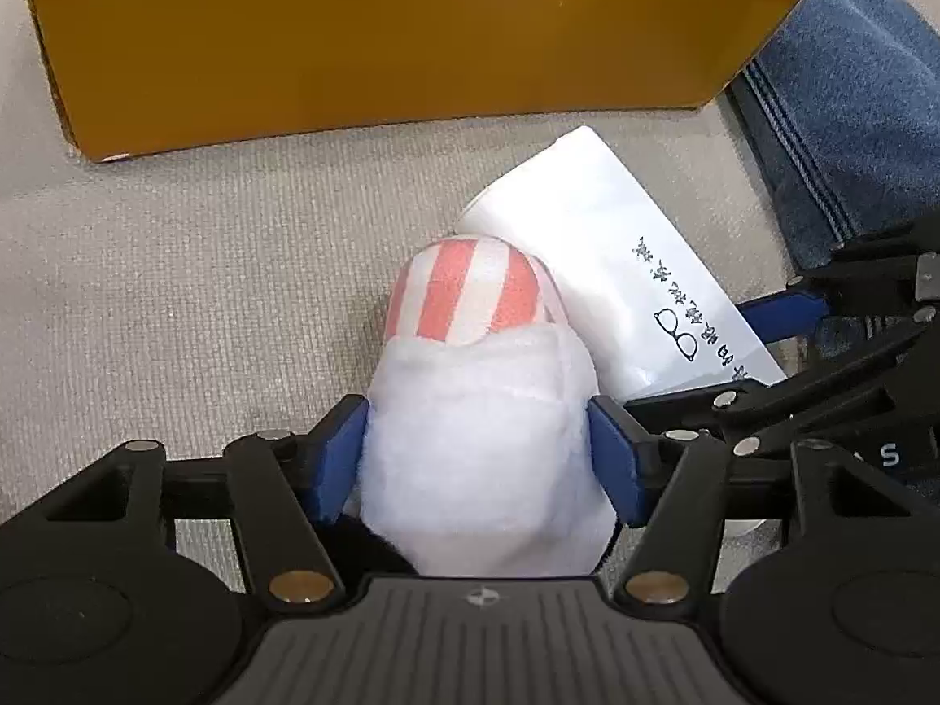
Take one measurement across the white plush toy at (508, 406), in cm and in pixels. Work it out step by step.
True size ~ 5.2 cm
Edge pixels: (370, 406), (588, 406)
Size in the image = 588 - 370 = 218 px
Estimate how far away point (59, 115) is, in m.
0.162
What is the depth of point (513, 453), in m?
0.130
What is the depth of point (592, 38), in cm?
21.7
